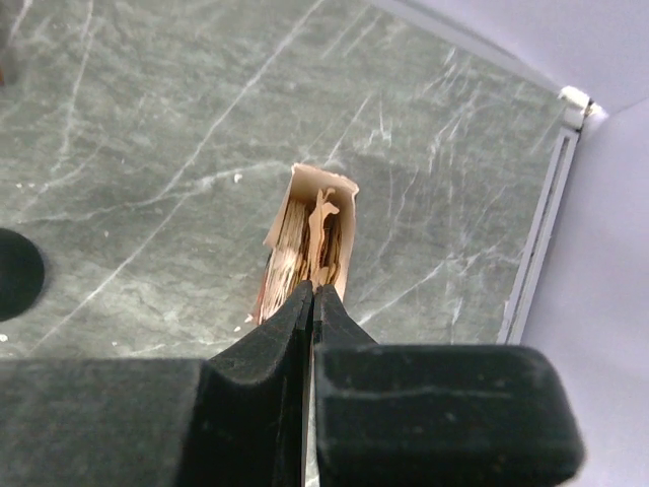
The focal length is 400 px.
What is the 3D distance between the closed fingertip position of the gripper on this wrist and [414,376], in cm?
11.7

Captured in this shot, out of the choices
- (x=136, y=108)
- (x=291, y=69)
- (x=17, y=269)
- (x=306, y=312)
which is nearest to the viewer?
(x=306, y=312)

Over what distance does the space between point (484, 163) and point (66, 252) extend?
462 millimetres

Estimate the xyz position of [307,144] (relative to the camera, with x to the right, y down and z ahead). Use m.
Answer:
(-0.027, -0.106, 0.439)

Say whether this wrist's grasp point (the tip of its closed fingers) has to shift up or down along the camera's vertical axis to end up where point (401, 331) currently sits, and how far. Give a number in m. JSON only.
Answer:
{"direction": "down", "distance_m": 0.083}

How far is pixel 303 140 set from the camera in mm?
439

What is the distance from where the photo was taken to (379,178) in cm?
45.0

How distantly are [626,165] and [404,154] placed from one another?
25.8 cm

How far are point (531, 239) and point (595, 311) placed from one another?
0.11 metres

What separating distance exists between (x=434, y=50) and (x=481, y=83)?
2.76 inches

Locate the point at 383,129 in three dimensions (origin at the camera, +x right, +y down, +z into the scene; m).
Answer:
(0.059, -0.127, 0.456)

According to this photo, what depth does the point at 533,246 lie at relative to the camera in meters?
0.48

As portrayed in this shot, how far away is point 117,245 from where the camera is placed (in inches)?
15.56

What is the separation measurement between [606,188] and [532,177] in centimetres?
8.5

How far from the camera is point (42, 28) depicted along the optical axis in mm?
401

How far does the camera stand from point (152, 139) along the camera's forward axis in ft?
1.35

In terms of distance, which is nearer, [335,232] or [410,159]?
[335,232]

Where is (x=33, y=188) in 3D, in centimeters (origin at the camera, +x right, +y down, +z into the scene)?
(-29.2, -5.1, 38.7)

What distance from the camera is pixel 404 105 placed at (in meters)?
0.46

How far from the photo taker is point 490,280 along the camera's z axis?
463 millimetres

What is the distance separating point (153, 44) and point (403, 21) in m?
0.28

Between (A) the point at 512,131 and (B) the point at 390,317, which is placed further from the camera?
(A) the point at 512,131

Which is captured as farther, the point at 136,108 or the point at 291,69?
the point at 291,69

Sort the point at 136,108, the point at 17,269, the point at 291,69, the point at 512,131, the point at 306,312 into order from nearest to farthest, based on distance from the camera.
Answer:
the point at 306,312 < the point at 17,269 < the point at 136,108 < the point at 291,69 < the point at 512,131

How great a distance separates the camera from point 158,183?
0.41 m

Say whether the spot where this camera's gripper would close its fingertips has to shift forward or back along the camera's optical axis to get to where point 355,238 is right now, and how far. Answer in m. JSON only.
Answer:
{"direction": "forward", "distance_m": 0.289}

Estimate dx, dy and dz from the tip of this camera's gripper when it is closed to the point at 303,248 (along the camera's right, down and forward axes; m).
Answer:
(-0.018, -0.011, 0.150)
